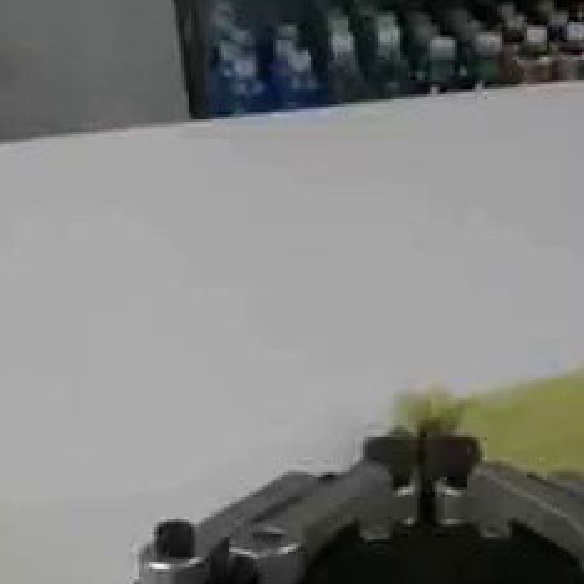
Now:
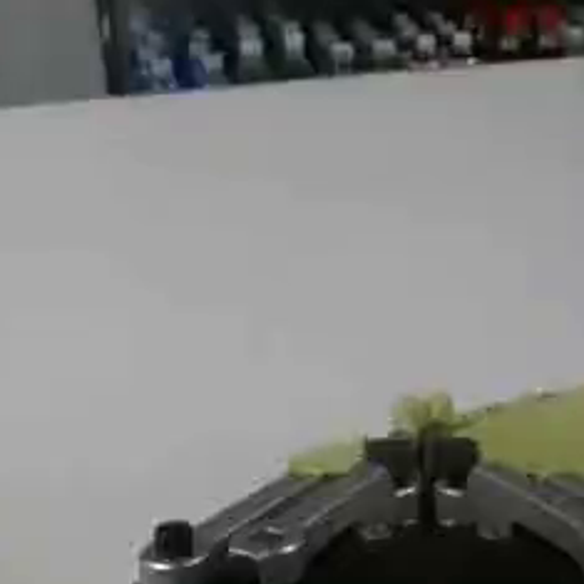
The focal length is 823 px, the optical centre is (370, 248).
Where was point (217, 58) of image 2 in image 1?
[305, 57]
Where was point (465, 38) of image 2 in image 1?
[580, 30]
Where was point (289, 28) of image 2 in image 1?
[383, 22]
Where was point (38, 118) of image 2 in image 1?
[90, 150]
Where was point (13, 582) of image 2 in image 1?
out of view
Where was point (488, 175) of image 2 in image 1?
out of view
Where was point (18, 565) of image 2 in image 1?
out of view
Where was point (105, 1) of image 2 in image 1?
out of view
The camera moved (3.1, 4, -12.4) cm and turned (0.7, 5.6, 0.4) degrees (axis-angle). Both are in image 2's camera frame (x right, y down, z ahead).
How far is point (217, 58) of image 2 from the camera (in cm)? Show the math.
Same point in image 1: (305, 57)
Lens distortion: small
Corrected for the turn = (305, 57) rotated by (-0.7, -5.6, -0.4) degrees = (222, 66)
Parallax in y = 66 - 58 = 8 px, too small to triangulate
Depth by eye ≈ 130.6 cm
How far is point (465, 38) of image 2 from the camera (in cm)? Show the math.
Same point in image 1: (580, 30)
Lens distortion: small
Corrected for the turn = (580, 30) rotated by (-0.7, -5.6, -0.4) degrees = (494, 44)
Parallax in x = 494 - 465 = 29 px
Pixels from centre = 494 - 370 = 124 px
Depth = (focal length · move right - pixels from centre · move ahead) / parallax = (823 · 3.1 - 124 · (-12.4)) / 29 = (2551.3 - (-1537.6)) / 29 = 4088.9 / 29 = 141.0 cm
